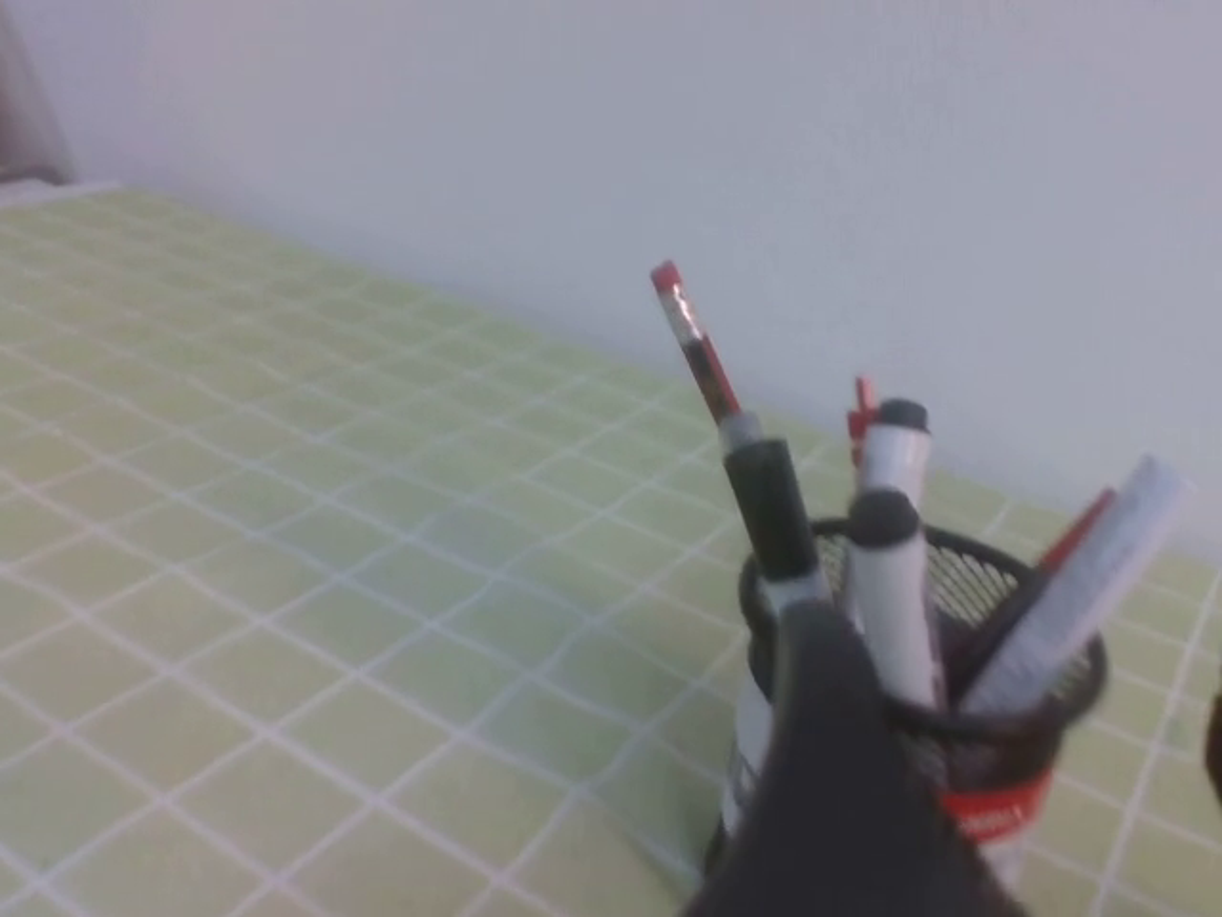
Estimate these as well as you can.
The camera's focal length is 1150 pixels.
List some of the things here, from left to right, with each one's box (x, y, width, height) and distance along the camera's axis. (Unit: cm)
1. red pencil: [651, 262, 90, 164]; 30.0 cm
2. black mesh pen holder: [706, 518, 401, 365]; 26.0 cm
3. white marker: [714, 415, 117, 433]; 27.0 cm
4. white marker: [848, 489, 95, 220]; 24.5 cm
5. white marker: [859, 399, 73, 109]; 30.1 cm
6. red pen: [947, 487, 168, 218]; 27.5 cm
7. white marker: [960, 457, 233, 257]; 25.5 cm

